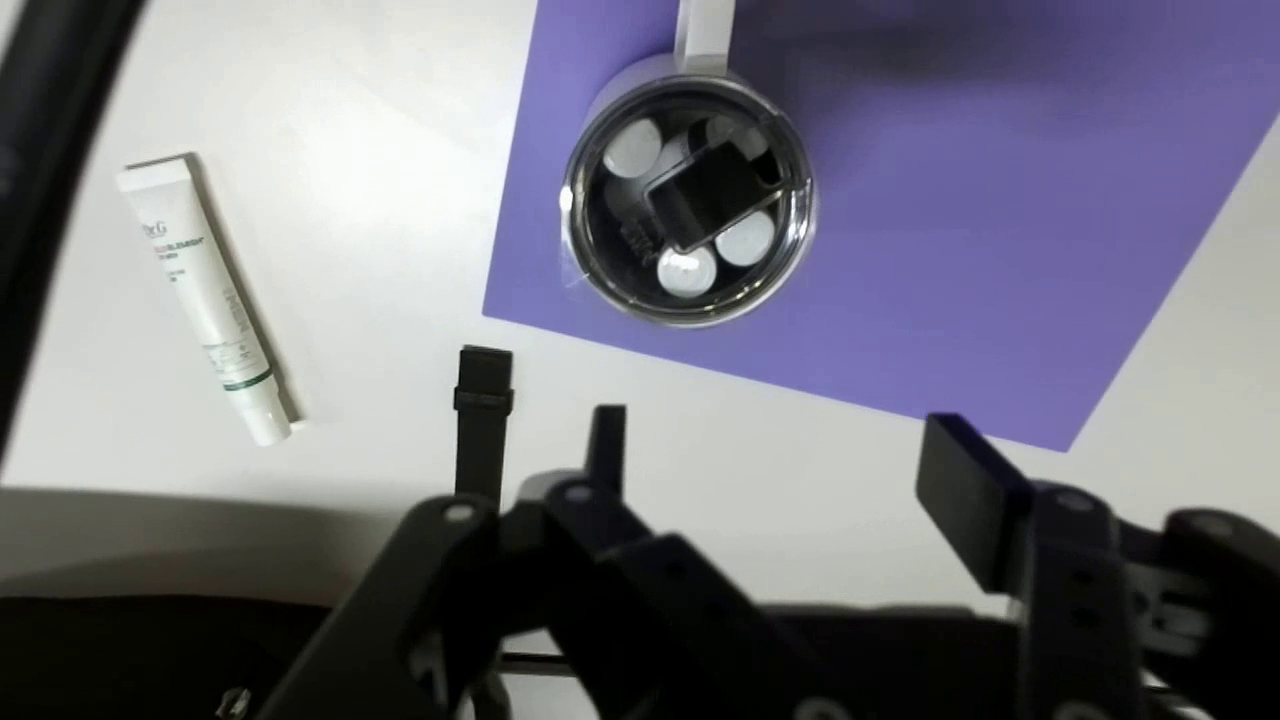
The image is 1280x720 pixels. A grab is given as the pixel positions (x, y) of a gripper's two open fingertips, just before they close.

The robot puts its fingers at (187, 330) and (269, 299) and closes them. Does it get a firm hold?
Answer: Yes

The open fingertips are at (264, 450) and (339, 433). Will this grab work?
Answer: No

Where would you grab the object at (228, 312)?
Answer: [[184, 321], [264, 299]]

